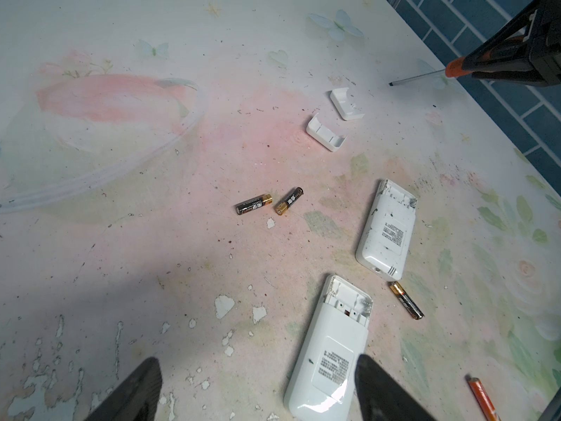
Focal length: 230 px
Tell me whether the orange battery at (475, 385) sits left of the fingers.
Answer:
No
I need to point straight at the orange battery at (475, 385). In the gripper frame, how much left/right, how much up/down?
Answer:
237 mm right and 161 mm down
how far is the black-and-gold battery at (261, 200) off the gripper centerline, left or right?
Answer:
10 mm right
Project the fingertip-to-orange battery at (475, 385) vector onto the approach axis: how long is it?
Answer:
Approximately 91 mm
